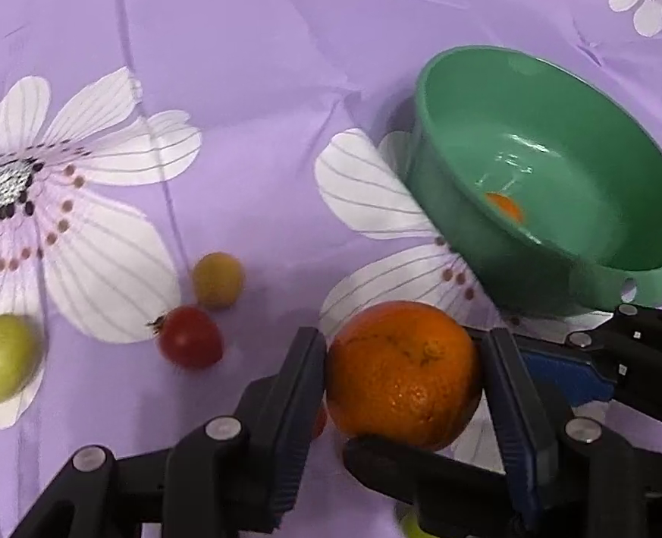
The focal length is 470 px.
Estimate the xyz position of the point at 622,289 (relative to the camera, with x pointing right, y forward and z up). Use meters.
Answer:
(0.141, 0.195, -0.013)

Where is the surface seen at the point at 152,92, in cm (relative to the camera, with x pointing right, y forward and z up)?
(-13.1, 29.6, 12.0)

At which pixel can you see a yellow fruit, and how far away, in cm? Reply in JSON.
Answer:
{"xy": [217, 279], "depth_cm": 22.3}

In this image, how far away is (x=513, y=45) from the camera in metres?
0.51

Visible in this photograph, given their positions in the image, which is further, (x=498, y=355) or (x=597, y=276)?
(x=597, y=276)

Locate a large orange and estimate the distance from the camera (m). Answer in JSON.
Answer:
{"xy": [404, 374], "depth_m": 0.106}

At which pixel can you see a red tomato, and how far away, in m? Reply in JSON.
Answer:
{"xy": [192, 335], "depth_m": 0.202}

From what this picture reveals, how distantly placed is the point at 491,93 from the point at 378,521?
303 mm

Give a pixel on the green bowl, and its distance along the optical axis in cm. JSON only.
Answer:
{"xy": [597, 153], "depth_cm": 32.5}

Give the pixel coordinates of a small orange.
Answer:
(503, 207)

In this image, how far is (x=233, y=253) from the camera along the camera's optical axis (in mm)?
251

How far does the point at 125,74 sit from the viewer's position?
12.00 inches

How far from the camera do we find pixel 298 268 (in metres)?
0.25

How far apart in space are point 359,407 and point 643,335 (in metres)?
0.10

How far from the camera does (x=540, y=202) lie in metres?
0.33

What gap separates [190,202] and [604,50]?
69.4 centimetres

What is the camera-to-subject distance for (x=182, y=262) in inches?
9.58

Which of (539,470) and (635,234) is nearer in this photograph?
(539,470)

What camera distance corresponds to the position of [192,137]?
0.830 feet

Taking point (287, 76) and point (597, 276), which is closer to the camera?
point (597, 276)

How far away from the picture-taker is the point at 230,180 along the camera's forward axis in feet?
0.85

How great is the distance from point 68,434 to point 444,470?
174 millimetres
